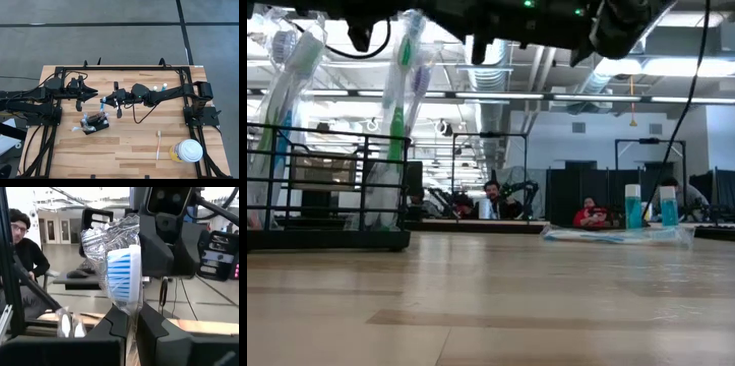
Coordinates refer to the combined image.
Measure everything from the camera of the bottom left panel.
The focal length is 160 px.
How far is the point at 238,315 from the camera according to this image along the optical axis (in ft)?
7.88

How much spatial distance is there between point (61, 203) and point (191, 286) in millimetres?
3883

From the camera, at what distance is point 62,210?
4309 mm

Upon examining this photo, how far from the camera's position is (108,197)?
4.56 metres

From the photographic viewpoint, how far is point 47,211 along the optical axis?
4.21m

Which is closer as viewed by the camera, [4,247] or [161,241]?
[161,241]

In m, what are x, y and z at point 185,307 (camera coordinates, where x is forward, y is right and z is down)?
(2.594, 1.049, 0.495)

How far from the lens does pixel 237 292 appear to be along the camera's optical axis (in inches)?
133.26

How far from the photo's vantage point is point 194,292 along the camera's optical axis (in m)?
3.24

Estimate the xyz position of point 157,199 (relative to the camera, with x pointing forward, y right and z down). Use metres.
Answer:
(0.187, 0.044, -0.089)

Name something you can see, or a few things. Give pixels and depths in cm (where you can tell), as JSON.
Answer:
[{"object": "plastic-wrapped toothbrush", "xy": [122, 279], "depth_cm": 8.5}, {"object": "person", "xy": [20, 251]}]

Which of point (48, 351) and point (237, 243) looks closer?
point (48, 351)

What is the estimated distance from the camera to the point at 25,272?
46.0 cm

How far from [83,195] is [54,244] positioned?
157.1cm

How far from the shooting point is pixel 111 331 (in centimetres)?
6.2

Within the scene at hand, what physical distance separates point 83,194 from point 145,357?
4999 millimetres

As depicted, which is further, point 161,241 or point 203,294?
point 203,294

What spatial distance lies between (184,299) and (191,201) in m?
2.94
